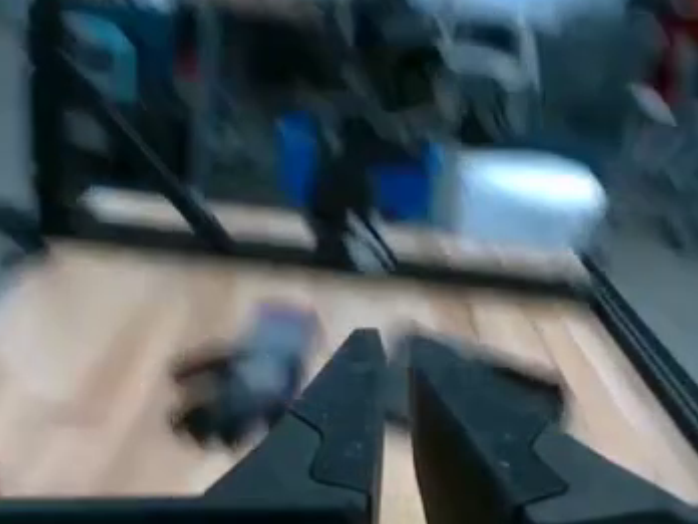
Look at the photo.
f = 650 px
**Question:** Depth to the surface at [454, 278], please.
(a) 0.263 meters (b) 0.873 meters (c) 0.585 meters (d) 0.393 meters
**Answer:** (b) 0.873 meters

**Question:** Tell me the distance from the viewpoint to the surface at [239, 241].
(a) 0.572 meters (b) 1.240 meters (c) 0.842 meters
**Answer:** (c) 0.842 meters

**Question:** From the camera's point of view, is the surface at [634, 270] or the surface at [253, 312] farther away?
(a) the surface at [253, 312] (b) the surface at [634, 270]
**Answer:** (b) the surface at [634, 270]

